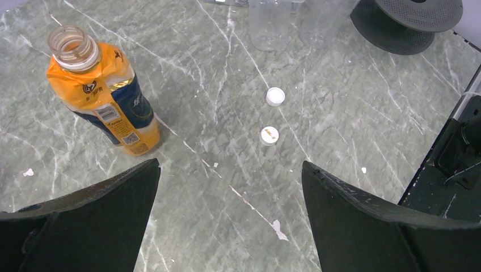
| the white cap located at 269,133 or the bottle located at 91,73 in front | the bottle |
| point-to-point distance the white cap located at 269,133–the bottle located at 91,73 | 10 in |
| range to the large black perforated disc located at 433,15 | 18 in |
